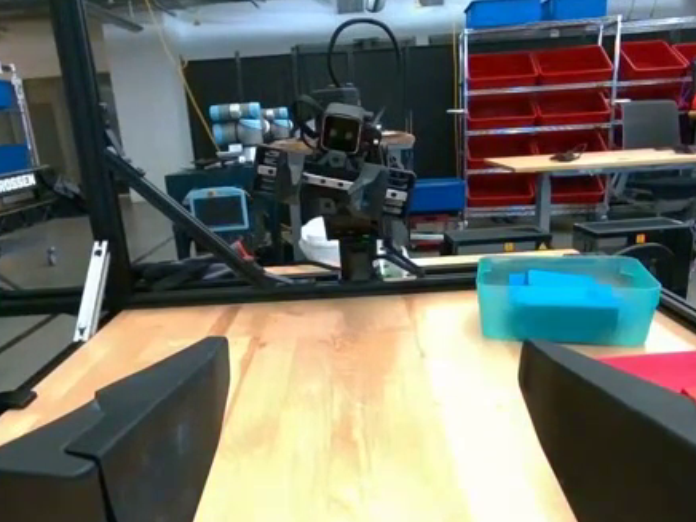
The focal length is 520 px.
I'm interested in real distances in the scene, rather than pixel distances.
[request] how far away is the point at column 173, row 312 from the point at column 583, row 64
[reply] ~181.6 inches.
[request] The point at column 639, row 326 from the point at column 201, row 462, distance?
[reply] ~22.8 inches.
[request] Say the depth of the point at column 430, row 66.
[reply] ~184.2 inches.
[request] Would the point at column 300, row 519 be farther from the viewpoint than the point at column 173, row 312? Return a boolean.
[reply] False
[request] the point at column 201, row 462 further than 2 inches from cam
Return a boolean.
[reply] True
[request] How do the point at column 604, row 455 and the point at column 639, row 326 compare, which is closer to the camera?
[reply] The point at column 604, row 455.
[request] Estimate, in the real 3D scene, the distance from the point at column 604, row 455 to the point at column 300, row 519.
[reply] ~12.0 inches.
